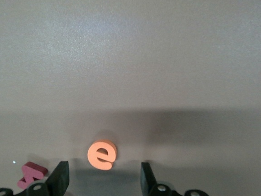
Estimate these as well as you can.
How far are the pincers' tips from the red letter located at (x=31, y=174) in meters? -> 0.069 metres
